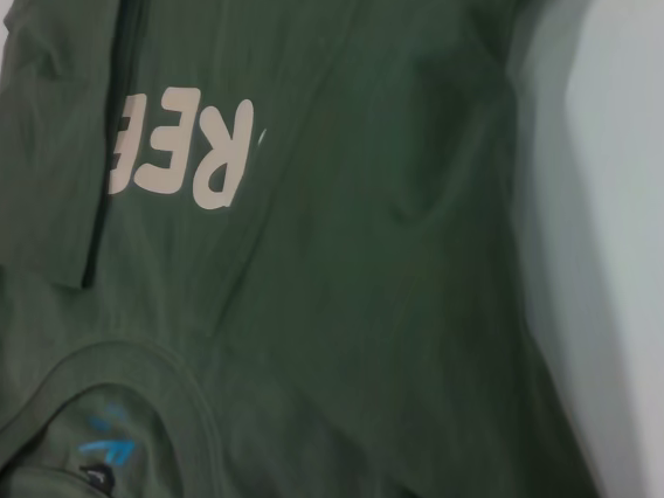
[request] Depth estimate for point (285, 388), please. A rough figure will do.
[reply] It's 0.27 meters away.
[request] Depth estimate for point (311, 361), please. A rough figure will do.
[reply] It's 0.26 meters away.
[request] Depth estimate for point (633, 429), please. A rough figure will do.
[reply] It's 0.19 meters away.
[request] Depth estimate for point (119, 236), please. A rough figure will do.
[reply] It's 0.36 meters away.
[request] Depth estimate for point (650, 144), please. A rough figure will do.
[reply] It's 0.20 meters away.
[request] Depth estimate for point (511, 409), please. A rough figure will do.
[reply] It's 0.21 meters away.
